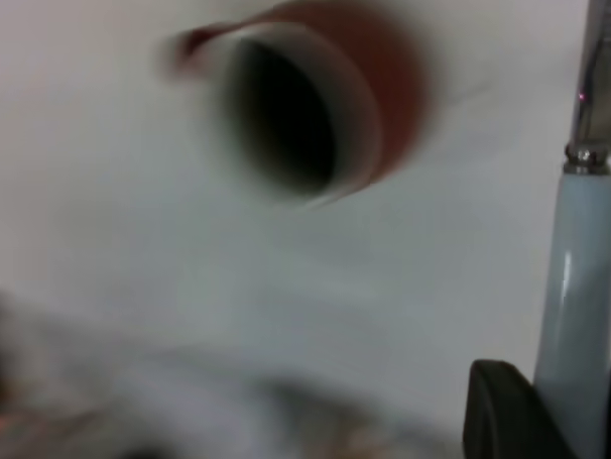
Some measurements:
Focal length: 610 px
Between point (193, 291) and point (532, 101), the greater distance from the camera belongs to point (193, 291).
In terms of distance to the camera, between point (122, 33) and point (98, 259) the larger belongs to point (98, 259).
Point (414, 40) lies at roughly 32.7 cm from the camera.
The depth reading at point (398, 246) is 39.1 cm.
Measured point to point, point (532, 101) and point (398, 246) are 12.2 cm apart.
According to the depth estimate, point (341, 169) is 31.5 cm from the camera.
